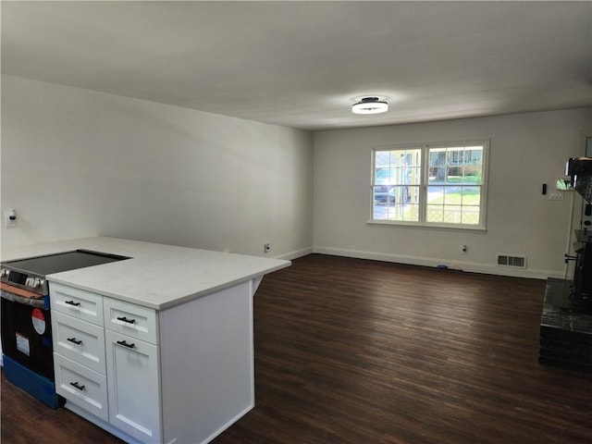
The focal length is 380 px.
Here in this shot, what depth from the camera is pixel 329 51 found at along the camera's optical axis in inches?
103

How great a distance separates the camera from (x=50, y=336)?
2314mm

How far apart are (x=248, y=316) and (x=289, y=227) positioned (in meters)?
4.50

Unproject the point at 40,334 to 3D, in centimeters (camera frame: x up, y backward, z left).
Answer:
(-69, -236, 158)

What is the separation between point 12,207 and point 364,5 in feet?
10.3

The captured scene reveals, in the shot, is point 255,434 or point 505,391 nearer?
point 255,434

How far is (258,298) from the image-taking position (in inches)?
178

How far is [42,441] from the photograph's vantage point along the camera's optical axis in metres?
2.08

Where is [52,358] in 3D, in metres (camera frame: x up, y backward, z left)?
(-0.84, -2.34, 1.49)

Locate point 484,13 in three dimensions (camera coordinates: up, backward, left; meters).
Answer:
(1.12, -2.05, -1.01)

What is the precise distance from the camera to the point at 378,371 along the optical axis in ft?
9.30

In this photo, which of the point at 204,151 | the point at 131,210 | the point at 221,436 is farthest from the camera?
the point at 204,151

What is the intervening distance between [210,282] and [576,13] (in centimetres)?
243

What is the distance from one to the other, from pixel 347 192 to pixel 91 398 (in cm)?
547

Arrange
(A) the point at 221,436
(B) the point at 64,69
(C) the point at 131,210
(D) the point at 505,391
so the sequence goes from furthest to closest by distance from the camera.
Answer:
(C) the point at 131,210 → (B) the point at 64,69 → (D) the point at 505,391 → (A) the point at 221,436

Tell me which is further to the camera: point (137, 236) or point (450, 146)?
point (450, 146)

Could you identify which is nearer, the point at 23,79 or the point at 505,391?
the point at 505,391

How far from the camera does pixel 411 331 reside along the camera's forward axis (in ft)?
11.7

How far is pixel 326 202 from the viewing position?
722cm

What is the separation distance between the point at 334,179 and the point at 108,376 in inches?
219

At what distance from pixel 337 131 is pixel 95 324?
18.6 ft

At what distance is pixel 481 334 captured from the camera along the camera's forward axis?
138 inches

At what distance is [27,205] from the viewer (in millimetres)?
3270
